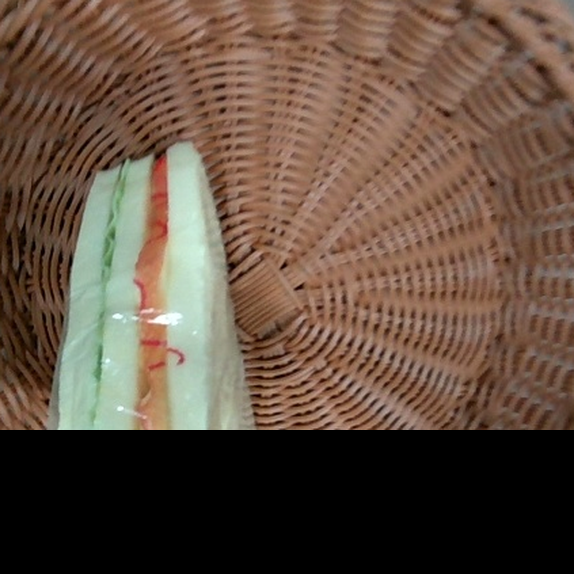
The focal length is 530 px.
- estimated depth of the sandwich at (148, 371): 152mm
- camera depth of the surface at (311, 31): 213mm
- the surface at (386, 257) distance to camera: 229mm
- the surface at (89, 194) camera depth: 204mm
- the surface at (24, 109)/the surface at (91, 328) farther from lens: the surface at (24, 109)
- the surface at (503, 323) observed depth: 236mm
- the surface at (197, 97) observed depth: 220mm
